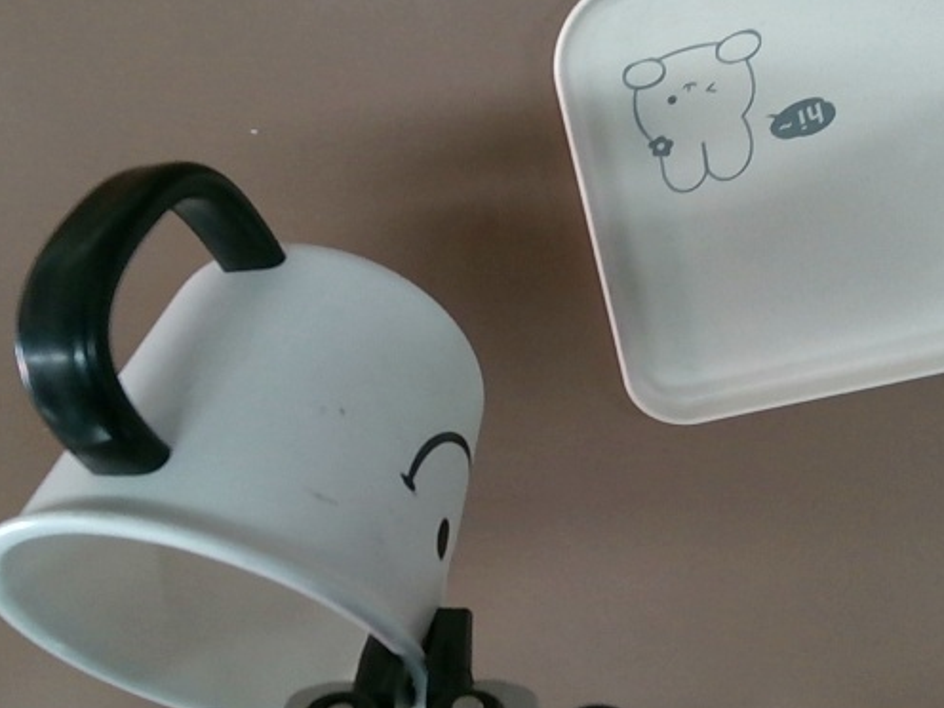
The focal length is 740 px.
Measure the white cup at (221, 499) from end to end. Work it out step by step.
Real span ~ 11.4 cm
Edges: (176, 706), (277, 247)
Span in pixels = sqrt((277 - 176)**2 + (706 - 247)**2) = 470 px
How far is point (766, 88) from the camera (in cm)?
32.2
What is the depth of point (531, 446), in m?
0.41
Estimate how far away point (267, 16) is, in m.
0.32
